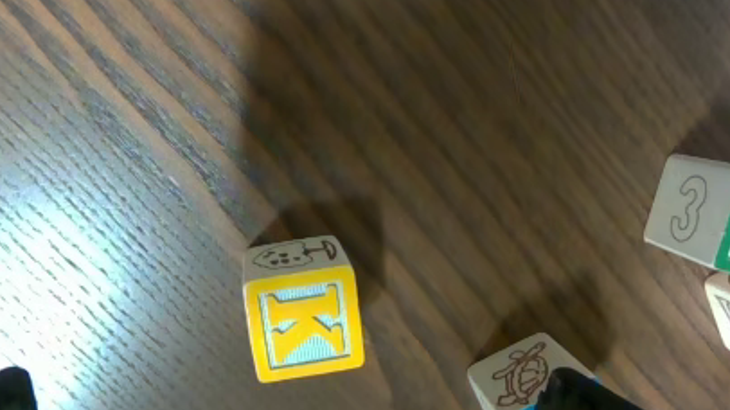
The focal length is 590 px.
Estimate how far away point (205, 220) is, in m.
0.179
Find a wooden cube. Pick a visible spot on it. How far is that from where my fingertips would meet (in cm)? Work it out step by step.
Where the fingertips would meet: pixel (277, 403), depth ≈ 9.5 cm
Wooden cube: pixel (301, 294), depth ≈ 15.4 cm
Forward = object depth - fingertip depth = 15.4 - 9.5 = 5.9 cm
Right of the fingertips ≈ 0.6 cm
Down from the fingertips ≈ -0.8 cm
Distance = sqrt(forward^2 + right^2 + down^2) = sqrt(5.9^2 + 0.6^2 + (-0.8)^2) = 6.0 cm
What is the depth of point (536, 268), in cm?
19.0
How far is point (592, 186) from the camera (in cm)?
18.5
